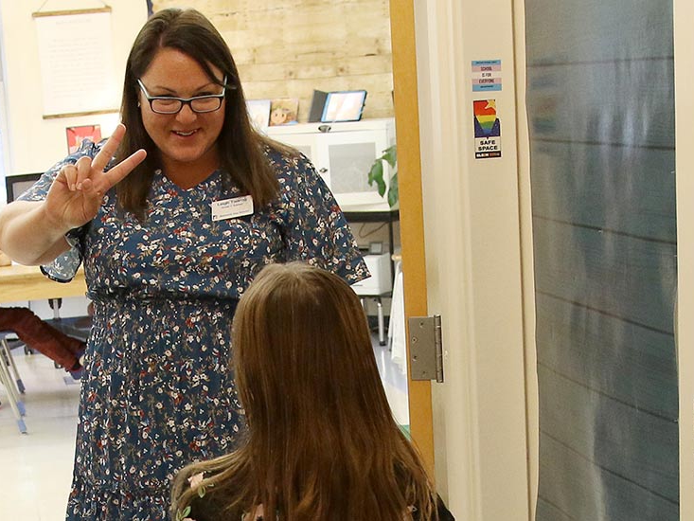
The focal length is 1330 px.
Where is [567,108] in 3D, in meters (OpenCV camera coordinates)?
(0.33, -0.23, 2.01)

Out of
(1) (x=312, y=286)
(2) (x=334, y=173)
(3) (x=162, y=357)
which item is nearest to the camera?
(1) (x=312, y=286)

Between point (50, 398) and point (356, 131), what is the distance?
225cm

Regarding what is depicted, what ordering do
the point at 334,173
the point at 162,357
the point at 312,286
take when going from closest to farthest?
1. the point at 312,286
2. the point at 162,357
3. the point at 334,173

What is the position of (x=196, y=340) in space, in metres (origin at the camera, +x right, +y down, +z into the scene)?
(-0.24, 0.13, 2.14)

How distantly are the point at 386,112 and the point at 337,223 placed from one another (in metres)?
5.50

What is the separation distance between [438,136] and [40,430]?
14.0ft

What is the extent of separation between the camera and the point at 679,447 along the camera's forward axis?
1660mm

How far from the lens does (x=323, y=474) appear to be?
158 cm

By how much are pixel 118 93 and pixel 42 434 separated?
2.77 m

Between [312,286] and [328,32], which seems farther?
[328,32]

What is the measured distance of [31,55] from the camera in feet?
26.8

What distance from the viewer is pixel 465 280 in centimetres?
222

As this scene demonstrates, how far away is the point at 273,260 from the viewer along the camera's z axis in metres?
2.20

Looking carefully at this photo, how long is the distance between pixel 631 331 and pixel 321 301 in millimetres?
516

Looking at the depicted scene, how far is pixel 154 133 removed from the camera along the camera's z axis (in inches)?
85.2

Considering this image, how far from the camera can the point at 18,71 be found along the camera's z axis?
8.19 m

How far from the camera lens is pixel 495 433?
229cm

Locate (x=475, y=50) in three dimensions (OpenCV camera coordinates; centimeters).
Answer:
(21, -34, 214)

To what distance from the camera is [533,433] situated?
7.53 ft

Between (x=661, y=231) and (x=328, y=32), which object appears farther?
(x=328, y=32)

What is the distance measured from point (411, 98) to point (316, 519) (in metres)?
0.91

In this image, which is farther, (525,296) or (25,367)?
(25,367)
